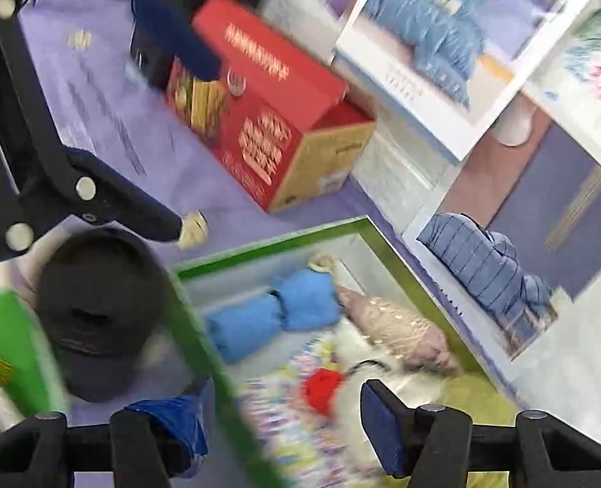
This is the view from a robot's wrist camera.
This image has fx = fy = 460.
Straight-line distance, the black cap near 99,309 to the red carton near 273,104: 0.290 meters.
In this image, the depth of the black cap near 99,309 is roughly 0.229 meters.
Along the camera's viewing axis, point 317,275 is 0.412 meters out.
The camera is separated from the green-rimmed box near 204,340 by 0.304 meters.
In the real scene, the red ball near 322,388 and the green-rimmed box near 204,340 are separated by 0.102 meters, point to point.
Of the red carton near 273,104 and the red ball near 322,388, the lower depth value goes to the red ball.
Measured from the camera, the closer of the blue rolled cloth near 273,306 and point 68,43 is the blue rolled cloth near 273,306.
